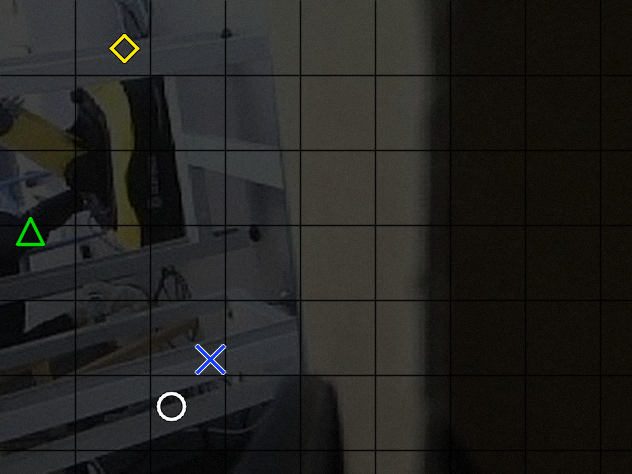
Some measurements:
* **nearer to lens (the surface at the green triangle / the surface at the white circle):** The surface at the white circle
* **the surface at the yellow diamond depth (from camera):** 1.8 m
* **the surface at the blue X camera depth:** 2.0 m
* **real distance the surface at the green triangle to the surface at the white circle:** 1.3 m
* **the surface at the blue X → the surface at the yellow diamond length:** 0.6 m
